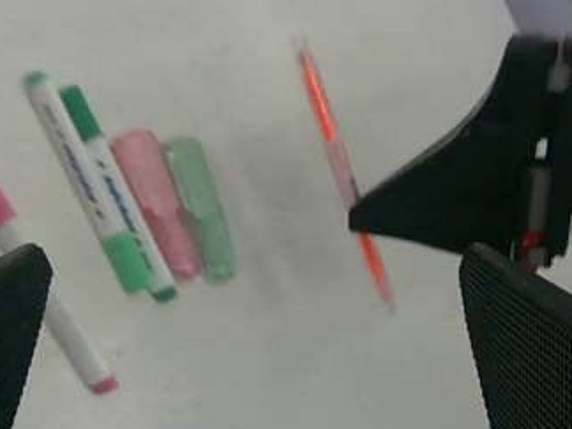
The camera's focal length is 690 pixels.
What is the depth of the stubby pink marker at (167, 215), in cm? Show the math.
Real size ≈ 8.6 cm
Edges: (129, 133), (196, 275)
Size in the image = √((196 − 129)² + (275 − 133)²) = 157 px
Distance from the camera = focal length × real size / size in the image = 690 × 8.6 / 157 = 37.8 cm
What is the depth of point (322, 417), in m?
0.410
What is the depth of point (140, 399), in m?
0.338
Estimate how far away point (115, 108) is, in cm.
38.6
